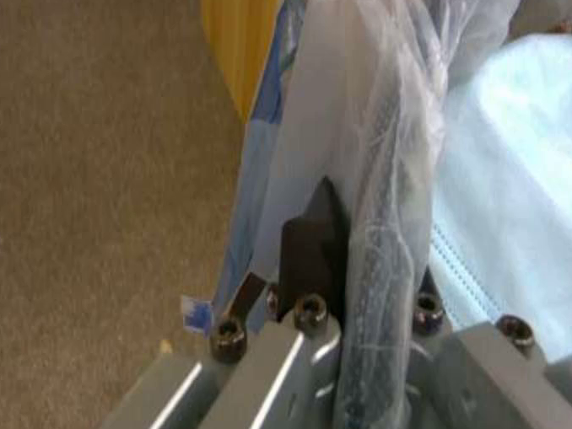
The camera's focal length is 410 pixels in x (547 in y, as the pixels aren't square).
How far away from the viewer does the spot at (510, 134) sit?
Estimated at 11.9 cm.
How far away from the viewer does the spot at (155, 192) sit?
Estimated at 56.9 cm.
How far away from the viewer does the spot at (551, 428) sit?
Estimated at 6.4 cm.
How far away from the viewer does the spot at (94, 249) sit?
Estimated at 52.4 cm.
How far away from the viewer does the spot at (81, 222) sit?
Estimated at 53.7 cm.
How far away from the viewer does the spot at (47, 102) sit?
Estimated at 61.3 cm.
